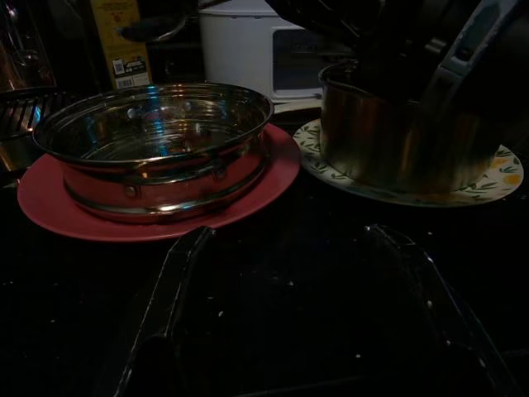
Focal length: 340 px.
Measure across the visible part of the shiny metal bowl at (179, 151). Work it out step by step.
Real span ≈ 13.3 cm
Edge pixels: (60, 160), (265, 146)
Span in pixels = √((265 − 60)² + (160 − 146)²) = 205 px
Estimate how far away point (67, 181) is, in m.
0.224
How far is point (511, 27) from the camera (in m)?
0.123
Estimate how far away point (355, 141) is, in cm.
24.9
